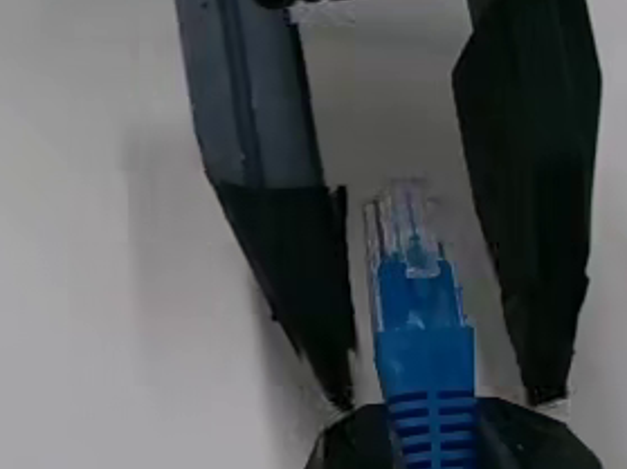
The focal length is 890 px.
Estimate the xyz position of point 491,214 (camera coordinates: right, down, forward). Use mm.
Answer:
(28, -3, 139)

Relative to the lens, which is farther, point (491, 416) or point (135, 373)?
point (135, 373)

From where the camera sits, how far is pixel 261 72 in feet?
0.375

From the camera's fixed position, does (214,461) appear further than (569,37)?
Yes

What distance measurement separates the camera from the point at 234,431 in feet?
0.504

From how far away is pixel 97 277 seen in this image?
0.571ft

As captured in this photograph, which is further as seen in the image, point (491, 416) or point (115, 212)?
point (115, 212)

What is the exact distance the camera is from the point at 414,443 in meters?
0.095

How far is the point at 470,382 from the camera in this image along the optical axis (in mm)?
98

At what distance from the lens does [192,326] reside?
16.7 cm

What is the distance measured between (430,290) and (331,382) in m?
0.027

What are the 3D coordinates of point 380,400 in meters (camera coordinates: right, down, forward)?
(0.012, 0.030, 0.156)

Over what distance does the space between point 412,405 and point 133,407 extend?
7.4cm

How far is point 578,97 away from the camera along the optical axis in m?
0.119

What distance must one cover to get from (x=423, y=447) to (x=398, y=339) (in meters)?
0.013

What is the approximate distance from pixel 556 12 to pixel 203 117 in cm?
4.9

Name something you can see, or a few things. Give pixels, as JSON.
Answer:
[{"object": "cable", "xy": [425, 398]}]

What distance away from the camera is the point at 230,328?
16.7 centimetres
